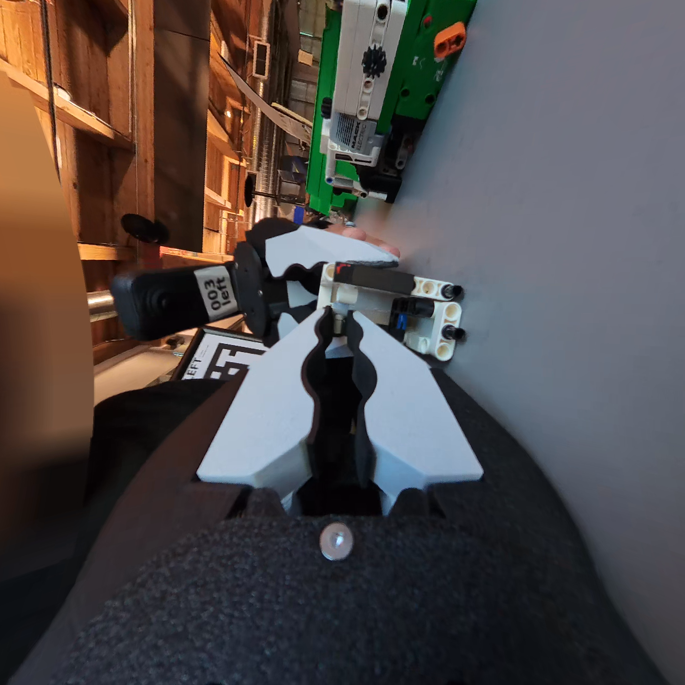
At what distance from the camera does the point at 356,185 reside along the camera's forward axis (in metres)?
0.24

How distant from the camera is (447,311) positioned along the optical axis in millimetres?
119

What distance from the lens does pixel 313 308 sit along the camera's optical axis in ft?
0.70

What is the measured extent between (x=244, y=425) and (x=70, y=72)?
4.69m

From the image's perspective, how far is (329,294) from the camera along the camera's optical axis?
0.14m

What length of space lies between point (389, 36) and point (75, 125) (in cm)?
437.7

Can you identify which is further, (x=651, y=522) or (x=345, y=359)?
(x=345, y=359)

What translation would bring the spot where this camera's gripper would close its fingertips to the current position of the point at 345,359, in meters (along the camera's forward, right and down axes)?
(0.162, 0.004, 0.033)

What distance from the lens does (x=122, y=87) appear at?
3.35 m

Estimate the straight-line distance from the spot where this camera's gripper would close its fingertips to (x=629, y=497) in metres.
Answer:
0.12

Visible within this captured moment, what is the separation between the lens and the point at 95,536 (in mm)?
214

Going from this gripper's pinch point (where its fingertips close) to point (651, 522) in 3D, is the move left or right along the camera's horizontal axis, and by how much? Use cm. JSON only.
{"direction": "right", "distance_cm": 5.1}

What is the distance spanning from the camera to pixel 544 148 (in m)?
0.08

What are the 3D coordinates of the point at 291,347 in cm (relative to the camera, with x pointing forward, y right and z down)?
(10.5, -1.9, 0.2)

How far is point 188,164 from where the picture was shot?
12.114ft

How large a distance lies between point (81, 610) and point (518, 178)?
0.468 ft

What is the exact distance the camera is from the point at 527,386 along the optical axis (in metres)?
0.08

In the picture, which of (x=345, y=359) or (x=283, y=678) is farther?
(x=345, y=359)

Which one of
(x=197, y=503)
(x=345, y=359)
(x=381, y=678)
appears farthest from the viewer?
(x=345, y=359)

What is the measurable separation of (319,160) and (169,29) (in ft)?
15.36

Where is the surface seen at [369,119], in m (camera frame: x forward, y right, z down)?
(0.195, 0.018, -0.152)

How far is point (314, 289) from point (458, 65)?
0.15 metres

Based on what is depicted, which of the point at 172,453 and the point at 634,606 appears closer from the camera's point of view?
the point at 634,606

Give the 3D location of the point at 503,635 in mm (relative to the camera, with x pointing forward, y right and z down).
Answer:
(40, 22, 41)

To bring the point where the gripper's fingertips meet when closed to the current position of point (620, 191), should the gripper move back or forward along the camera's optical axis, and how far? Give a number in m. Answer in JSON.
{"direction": "back", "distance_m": 0.093}

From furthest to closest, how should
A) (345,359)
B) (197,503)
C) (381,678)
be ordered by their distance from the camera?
(345,359) > (197,503) > (381,678)

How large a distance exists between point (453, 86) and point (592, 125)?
12.2cm
